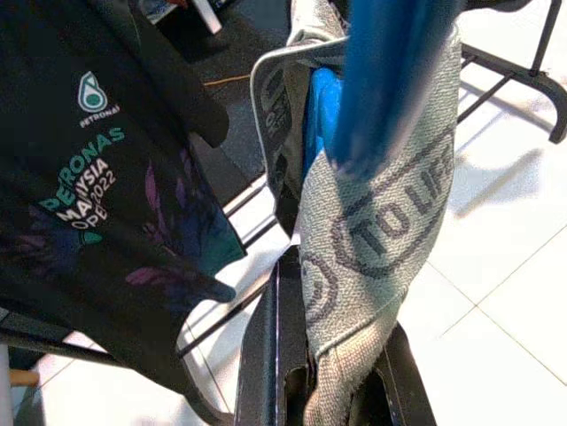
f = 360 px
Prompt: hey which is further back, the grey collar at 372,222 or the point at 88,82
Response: The point at 88,82

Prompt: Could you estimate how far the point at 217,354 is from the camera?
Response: 34.7 in

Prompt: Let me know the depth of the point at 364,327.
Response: 2.5 in

